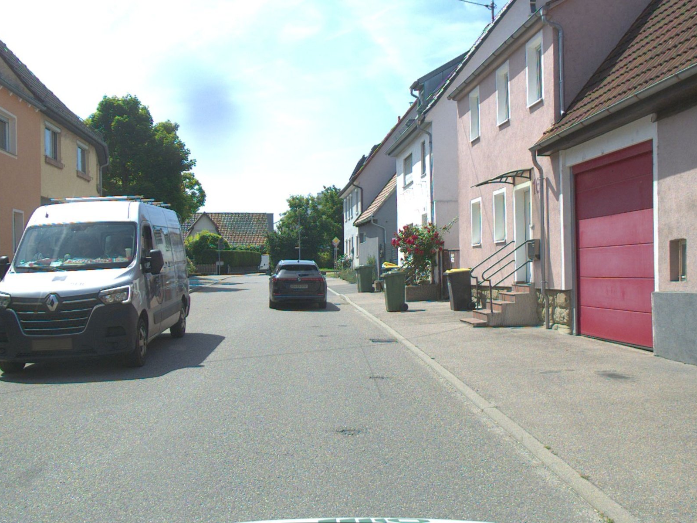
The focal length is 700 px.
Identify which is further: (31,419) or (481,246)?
(481,246)

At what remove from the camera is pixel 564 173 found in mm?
13229

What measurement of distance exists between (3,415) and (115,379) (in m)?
2.01

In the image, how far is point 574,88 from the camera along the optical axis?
1356 cm

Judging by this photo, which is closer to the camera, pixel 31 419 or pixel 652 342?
pixel 31 419

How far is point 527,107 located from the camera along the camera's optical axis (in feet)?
49.0

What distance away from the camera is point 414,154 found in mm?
26537

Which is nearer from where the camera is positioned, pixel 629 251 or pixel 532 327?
pixel 629 251

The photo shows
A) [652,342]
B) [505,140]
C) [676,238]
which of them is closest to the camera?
[676,238]

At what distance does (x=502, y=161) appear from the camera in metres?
16.7

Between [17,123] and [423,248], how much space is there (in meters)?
12.9

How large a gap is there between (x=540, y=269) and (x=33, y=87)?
1752 centimetres

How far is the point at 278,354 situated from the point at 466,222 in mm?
9793

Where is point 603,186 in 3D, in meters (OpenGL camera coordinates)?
(4.36, 1.22, -12.07)

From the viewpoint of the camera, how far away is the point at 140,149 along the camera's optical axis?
37040 millimetres

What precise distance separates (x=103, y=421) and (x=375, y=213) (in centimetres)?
2970

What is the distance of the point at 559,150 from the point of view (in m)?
13.2

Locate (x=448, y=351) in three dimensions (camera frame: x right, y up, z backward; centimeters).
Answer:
(164, -139, -1151)

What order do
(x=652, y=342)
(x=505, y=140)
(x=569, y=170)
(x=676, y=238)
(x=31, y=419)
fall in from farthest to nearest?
(x=505, y=140) > (x=569, y=170) > (x=652, y=342) > (x=676, y=238) > (x=31, y=419)

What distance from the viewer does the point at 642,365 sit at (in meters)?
9.27

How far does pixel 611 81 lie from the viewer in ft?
39.8

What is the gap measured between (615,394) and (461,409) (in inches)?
69.1

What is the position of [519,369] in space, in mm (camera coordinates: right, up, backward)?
(2300, -1389, -9509)
